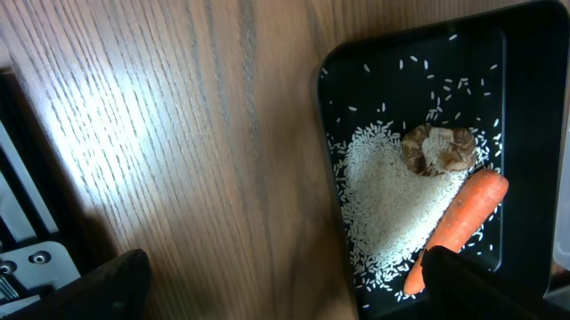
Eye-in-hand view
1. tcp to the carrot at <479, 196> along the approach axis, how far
Roughly 13.2 cm.
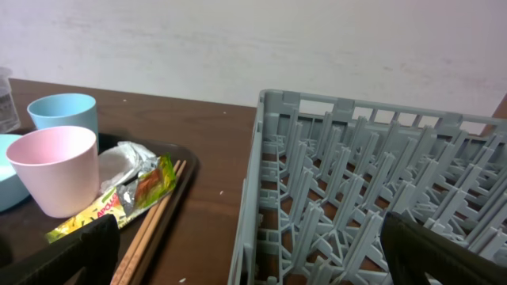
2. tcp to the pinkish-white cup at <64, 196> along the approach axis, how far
Roughly 14.2 cm.
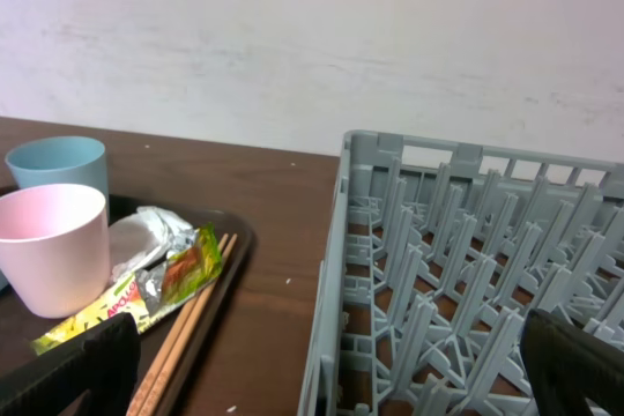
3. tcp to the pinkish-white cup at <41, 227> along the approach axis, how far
Roughly 18.4 cm.
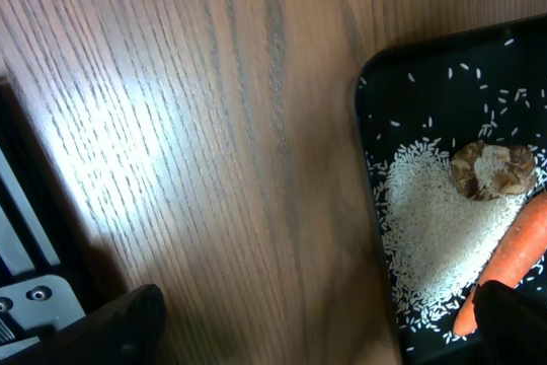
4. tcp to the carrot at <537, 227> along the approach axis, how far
Roughly 13.2 cm.
